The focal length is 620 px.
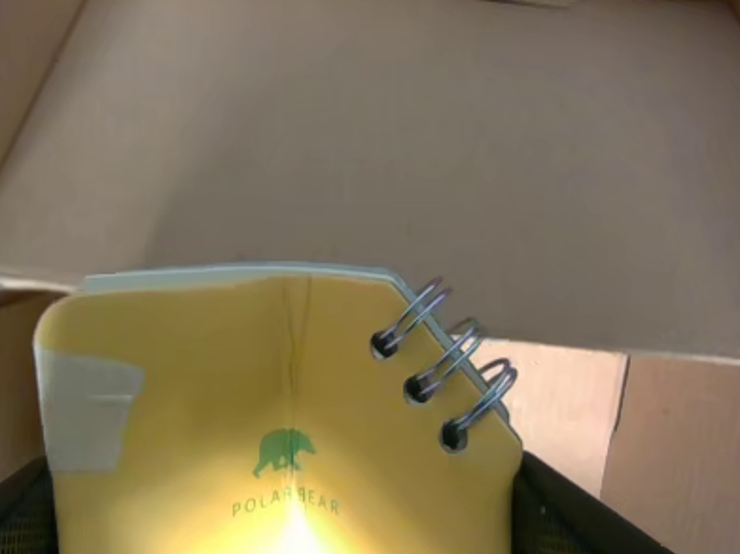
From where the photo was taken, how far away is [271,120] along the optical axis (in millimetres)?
144

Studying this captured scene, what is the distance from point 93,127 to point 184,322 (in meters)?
0.067

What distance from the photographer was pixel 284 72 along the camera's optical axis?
15.6 centimetres

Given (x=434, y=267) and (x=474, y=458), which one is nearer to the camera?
(x=474, y=458)

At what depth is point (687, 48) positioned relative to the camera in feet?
0.620

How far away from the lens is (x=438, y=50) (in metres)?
0.171

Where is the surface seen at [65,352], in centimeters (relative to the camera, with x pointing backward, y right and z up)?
(-8.6, -4.5, -1.1)

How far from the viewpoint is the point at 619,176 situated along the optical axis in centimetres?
15.1

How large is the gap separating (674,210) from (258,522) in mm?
114

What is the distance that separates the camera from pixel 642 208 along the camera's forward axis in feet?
0.480

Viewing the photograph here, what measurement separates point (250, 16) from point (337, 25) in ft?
0.080

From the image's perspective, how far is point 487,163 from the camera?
0.147 metres

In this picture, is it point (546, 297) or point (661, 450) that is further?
point (661, 450)

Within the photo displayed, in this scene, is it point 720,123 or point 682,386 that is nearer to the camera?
point 720,123

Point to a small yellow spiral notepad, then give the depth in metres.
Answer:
[279,452], 0.095 metres

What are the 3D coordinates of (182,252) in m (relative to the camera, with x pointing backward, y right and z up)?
(-0.118, -0.037, 0.005)

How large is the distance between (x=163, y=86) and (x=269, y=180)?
4.0cm

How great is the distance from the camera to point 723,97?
0.578ft
